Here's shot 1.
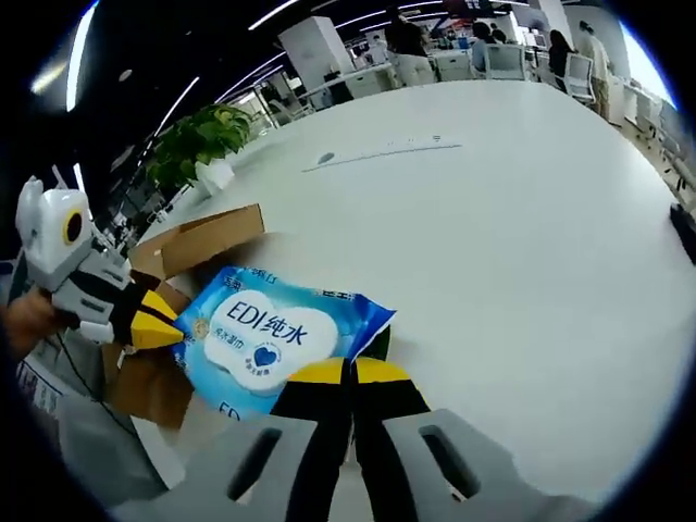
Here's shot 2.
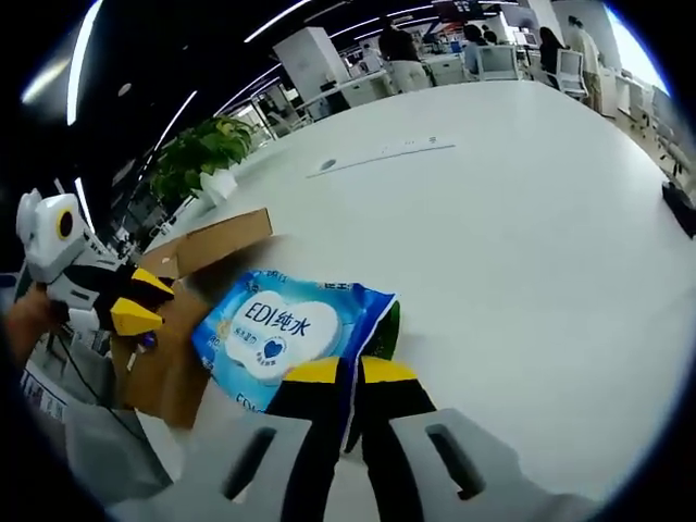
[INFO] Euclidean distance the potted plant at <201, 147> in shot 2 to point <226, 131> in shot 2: 4.0 in
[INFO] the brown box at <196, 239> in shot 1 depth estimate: 7.8 in
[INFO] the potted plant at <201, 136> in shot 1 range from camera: 19.2 in
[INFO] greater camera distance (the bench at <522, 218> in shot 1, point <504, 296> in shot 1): The bench at <522, 218> in shot 1
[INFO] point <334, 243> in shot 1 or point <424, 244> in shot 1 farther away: Point <334, 243> in shot 1
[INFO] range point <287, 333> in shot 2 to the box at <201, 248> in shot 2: 5.8 in
